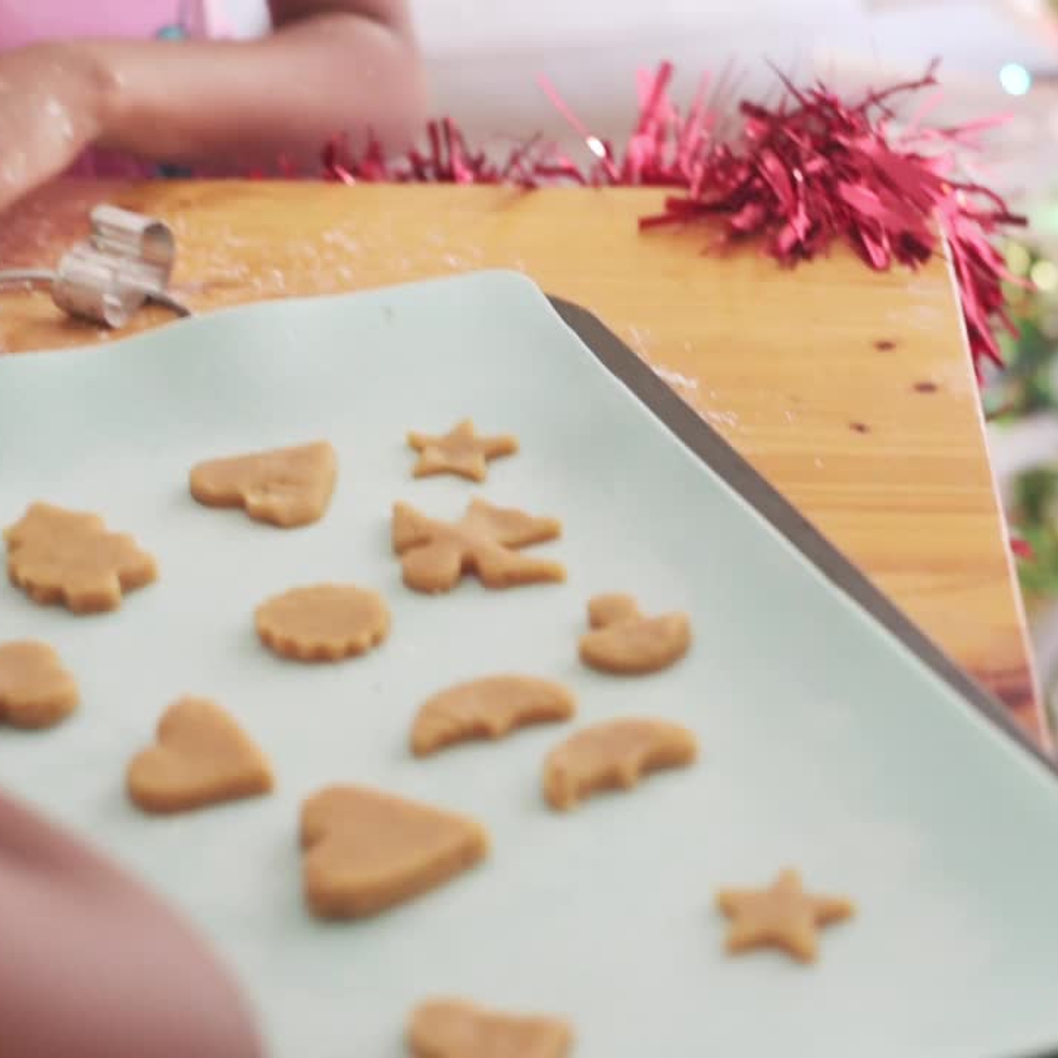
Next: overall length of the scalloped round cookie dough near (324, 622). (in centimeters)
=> 4.6 cm.
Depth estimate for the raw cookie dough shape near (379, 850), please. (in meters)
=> 0.837 m.
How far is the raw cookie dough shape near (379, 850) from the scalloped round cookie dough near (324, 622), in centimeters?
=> 12.7 cm.
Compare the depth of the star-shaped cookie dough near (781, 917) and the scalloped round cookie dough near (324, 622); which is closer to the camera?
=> The star-shaped cookie dough.
